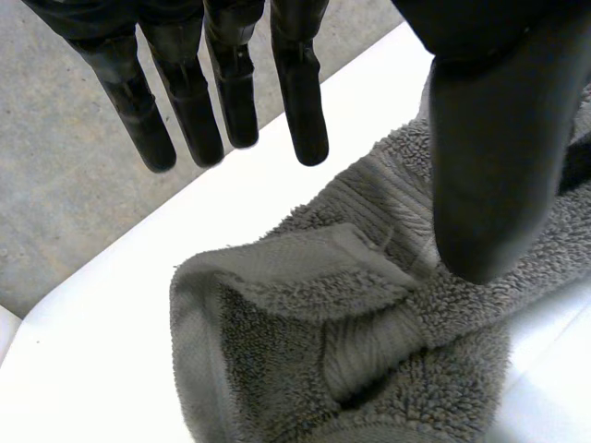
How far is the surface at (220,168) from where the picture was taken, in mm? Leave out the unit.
568
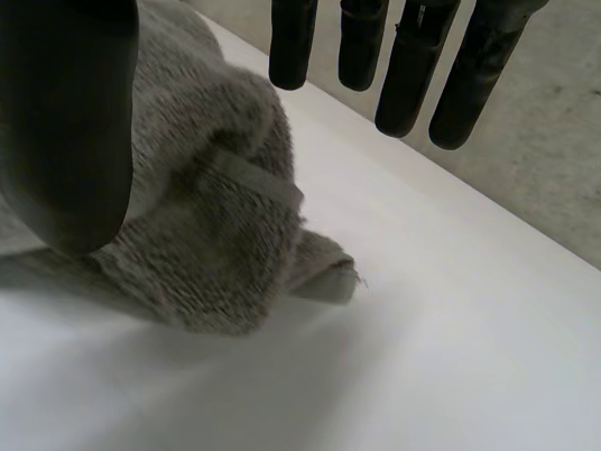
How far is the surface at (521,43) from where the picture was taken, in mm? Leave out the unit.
534
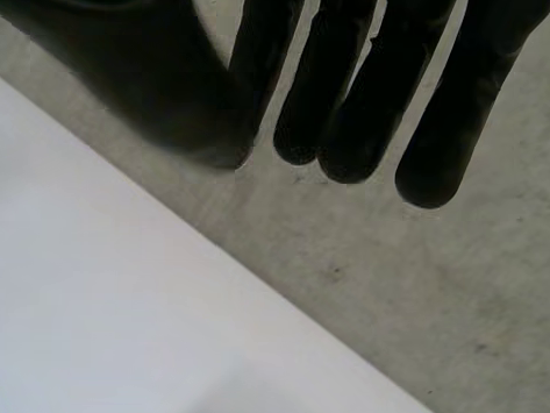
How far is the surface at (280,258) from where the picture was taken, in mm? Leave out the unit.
651
